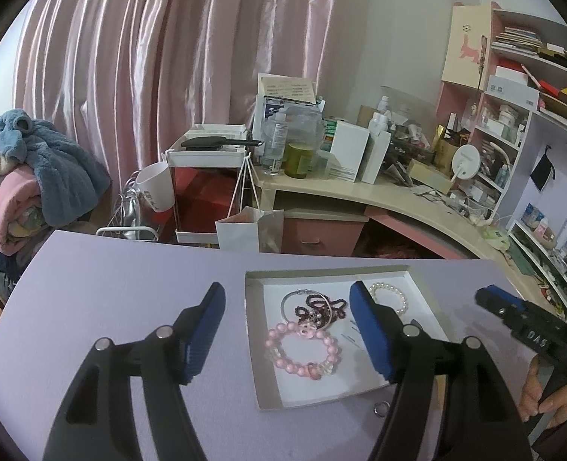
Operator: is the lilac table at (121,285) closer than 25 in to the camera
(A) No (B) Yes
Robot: (B)
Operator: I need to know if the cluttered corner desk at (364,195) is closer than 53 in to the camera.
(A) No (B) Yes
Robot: (B)
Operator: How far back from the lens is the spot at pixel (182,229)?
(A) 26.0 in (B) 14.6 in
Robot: (A)
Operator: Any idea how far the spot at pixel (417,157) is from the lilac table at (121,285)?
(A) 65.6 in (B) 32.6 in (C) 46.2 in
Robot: (C)
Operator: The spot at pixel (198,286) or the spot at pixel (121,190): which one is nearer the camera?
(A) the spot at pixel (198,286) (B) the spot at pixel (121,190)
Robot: (A)
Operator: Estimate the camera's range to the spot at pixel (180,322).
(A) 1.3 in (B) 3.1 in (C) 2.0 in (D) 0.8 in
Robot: (B)
